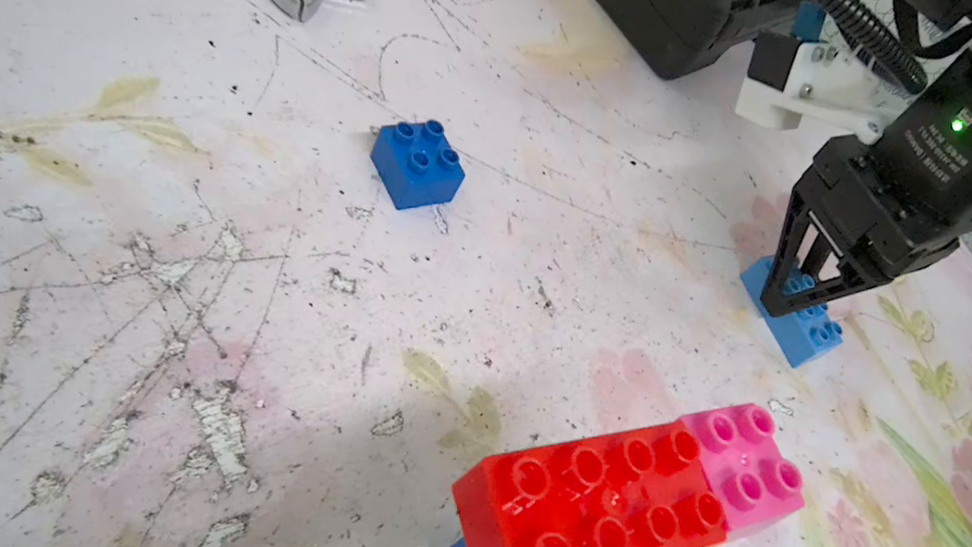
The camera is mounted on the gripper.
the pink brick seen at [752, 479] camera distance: 0.185 metres
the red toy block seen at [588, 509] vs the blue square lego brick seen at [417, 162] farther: the blue square lego brick
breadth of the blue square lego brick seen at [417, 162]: 0.036 metres
